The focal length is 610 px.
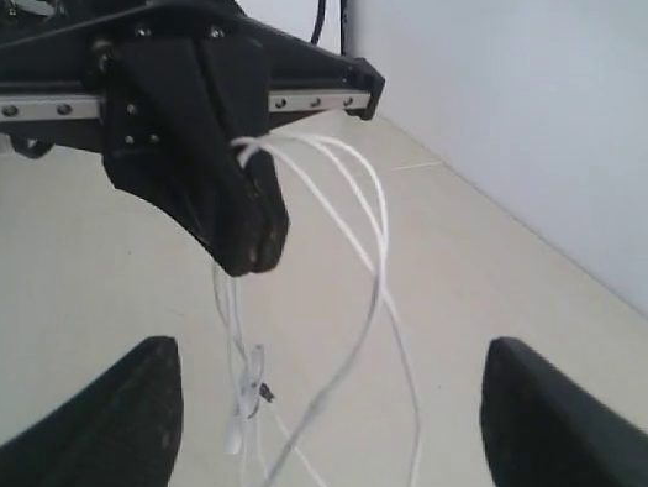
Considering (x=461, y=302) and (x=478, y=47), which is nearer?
(x=461, y=302)

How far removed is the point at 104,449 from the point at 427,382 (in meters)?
0.479

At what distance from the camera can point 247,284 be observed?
2.225ft

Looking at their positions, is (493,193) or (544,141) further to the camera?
(493,193)

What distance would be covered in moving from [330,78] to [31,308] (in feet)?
1.804

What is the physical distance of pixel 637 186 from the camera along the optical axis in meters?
0.562

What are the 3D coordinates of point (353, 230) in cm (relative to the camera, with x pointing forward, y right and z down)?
(76.5, 3.7, -1.6)

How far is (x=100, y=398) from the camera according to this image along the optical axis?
9.2cm

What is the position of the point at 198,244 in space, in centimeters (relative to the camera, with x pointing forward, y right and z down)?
(76.1, -15.7, 0.1)

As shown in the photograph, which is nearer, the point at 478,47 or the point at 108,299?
the point at 108,299

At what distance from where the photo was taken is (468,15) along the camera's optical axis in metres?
0.783

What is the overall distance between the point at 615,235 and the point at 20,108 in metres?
0.580

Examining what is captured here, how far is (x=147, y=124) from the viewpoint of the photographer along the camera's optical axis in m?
0.176

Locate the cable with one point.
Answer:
(382, 255)

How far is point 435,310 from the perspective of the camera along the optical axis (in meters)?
0.628

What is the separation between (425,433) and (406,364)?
73 mm

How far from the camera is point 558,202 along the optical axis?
684 mm

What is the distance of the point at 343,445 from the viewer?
481 mm
